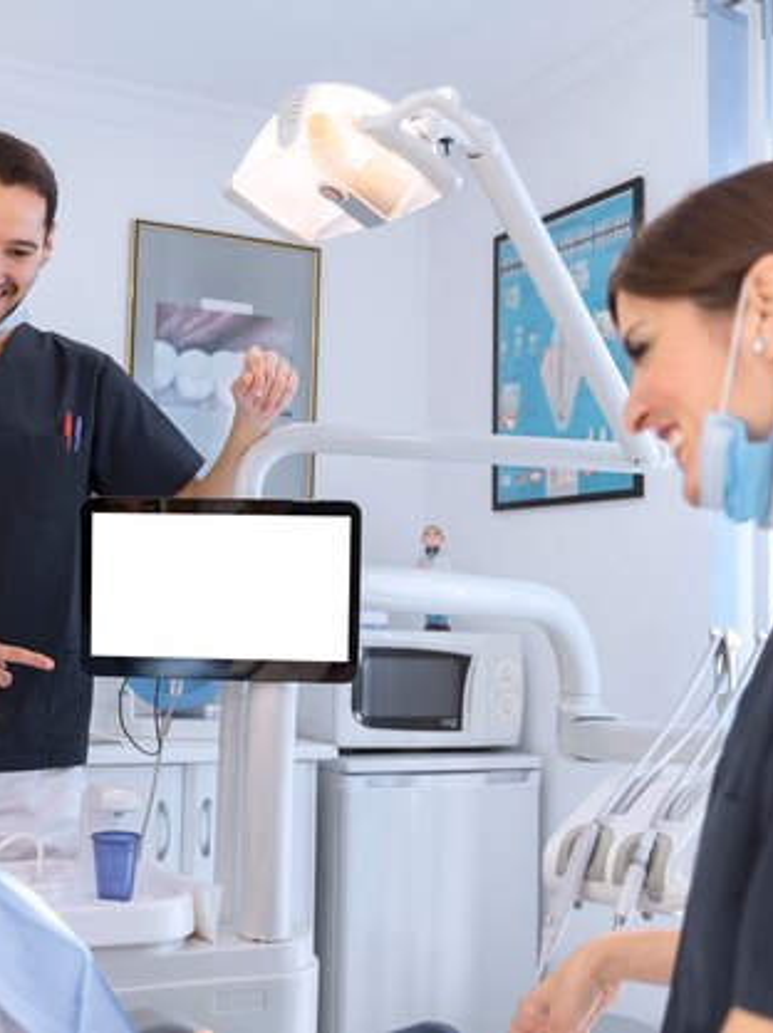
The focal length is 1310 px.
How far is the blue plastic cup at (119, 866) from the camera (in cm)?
132.1
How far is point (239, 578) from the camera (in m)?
1.270
